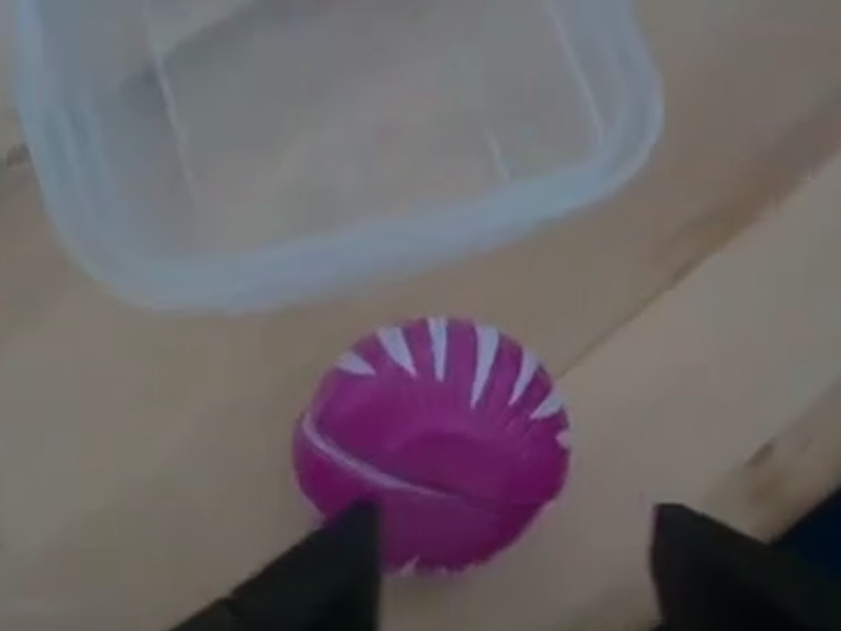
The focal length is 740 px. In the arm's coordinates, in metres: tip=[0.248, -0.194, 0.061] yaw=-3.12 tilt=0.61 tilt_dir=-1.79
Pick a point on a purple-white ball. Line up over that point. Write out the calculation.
Purple-white ball: pixel (428, 444)
Going straight down, the gripper lands at: (471, 558)
Offset right in the image ≈ -0.011 m
Offset up in the image ≈ 0.020 m
Image right, in the arm's axes = (cos(yaw), sin(yaw)) = (cos(-3.12), sin(-3.12)) = (-1.000, -0.022)
Image up, in the arm's axes = (-sin(yaw), cos(yaw)) = (0.022, -1.000)
Move = offset right · image right + offset up · image up = -0.011 · (-1.000, -0.022) + 0.020 · (0.022, -1.000) = (0.011, -0.020) m
Goal = tip + move = (0.248, -0.194) + (0.011, -0.020) = (0.259, -0.214) m
Length of the move = √(0.011² + (-0.020)²) = 0.023 m
Lined up already (within 0.02 m)? 0.023 ≥ 0.02, so no
